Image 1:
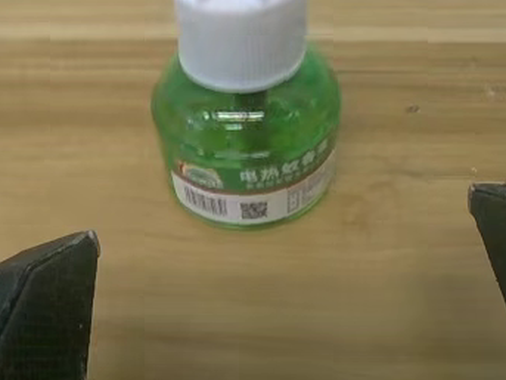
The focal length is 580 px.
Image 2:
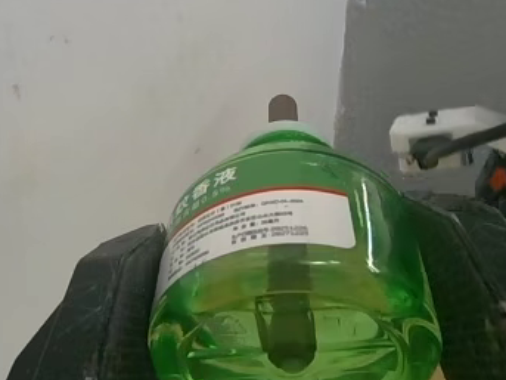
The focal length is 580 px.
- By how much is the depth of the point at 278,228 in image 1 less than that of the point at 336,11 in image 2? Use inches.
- 23.9 inches
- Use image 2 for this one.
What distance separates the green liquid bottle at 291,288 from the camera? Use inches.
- about 3.0 inches
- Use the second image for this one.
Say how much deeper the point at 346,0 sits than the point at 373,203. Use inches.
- about 24.2 inches
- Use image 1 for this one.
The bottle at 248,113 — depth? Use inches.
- about 5.2 inches
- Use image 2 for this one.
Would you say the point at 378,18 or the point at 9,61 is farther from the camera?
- the point at 378,18
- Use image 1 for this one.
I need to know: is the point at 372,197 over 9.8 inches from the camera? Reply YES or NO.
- NO
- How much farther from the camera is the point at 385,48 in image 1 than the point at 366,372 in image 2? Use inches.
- 5.0 inches
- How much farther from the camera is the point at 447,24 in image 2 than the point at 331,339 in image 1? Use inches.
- 20.7 inches
